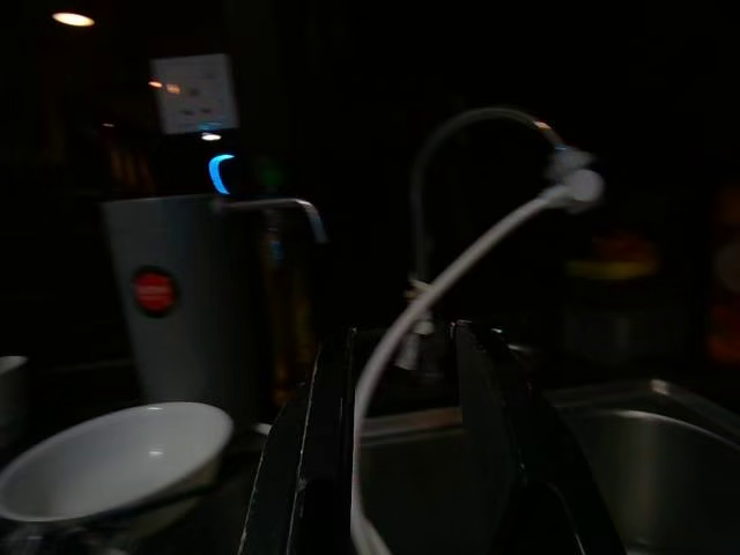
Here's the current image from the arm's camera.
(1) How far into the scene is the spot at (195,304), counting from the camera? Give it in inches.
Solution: about 17 in
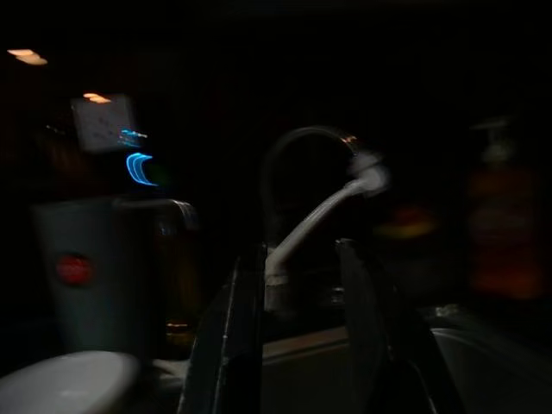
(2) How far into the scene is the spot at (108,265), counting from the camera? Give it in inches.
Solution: about 18 in
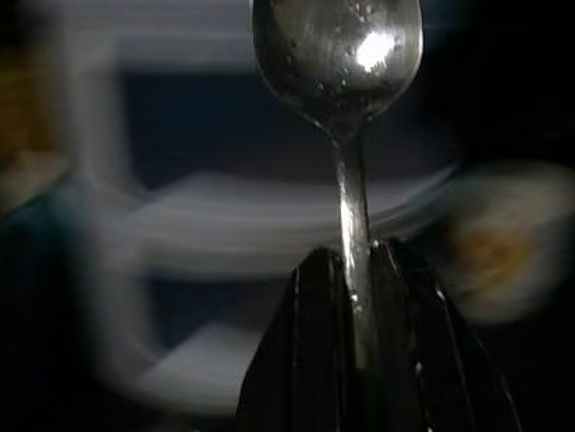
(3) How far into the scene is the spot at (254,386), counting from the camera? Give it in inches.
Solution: about 3 in
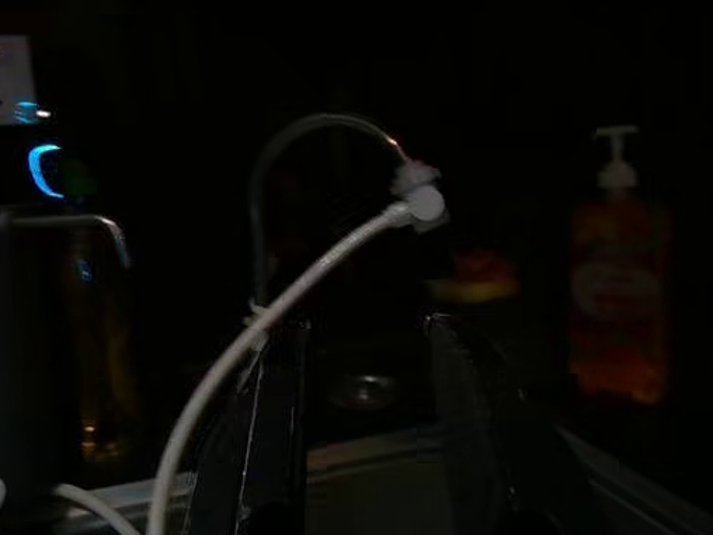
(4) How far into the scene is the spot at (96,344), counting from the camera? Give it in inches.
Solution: about 20 in
